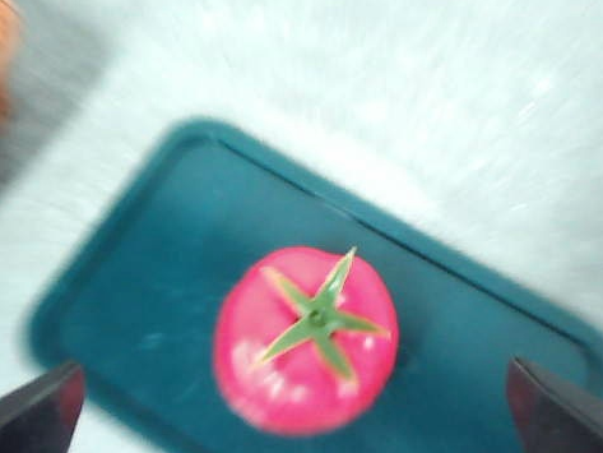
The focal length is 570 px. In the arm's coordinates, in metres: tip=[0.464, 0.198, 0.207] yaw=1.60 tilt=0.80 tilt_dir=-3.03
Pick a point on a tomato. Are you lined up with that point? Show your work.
Tomato: pixel (305, 338)
Spot straight below the gripper: (322, 446)
Error right in the image ≈ -0.004 m
Error up in the image ≈ 0.034 m
Image right, in the arm's axes = (cos(yaw), sin(yaw)) = (cos(1.60), sin(1.60)) = (-0.029, 1.000)
Image up, in the arm's axes = (-sin(yaw), cos(yaw)) = (-1.000, -0.029)
Move = error right × image right + error up × image up = -0.004 × (-0.029, 1.000) + 0.034 × (-1.000, -0.029) = (-0.034, -0.005) m
New position = tip + move = (0.464, 0.198) + (-0.034, -0.005) = (0.430, 0.193) m
Length of the move = √((-0.034)² + (-0.005)²) = 0.034 m
Lined up (within 0.02 m)? 0.034 ≥ 0.02, so no
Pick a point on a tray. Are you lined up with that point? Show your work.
Tray: pixel (151, 286)
Spot straight below the gripper: (322, 446)
Error right in the image ≈ -0.089 m
Error up in the image ≈ 0.078 m
Image right, in the arm's axes = (cos(yaw), sin(yaw)) = (cos(1.60), sin(1.60)) = (-0.029, 1.000)
Image up, in the arm's axes = (-sin(yaw), cos(yaw)) = (-1.000, -0.029)
Move = error right × image right + error up × image up = -0.089 × (-0.029, 1.000) + 0.078 × (-1.000, -0.029) = (-0.075, -0.091) m
New position = tip + move = (0.464, 0.198) + (-0.075, -0.091) = (0.389, 0.107) m
Length of the move = √((-0.075)² + (-0.091)²) = 0.118 m
Lined up (within 0.02 m)? 0.118 ≥ 0.02, so no
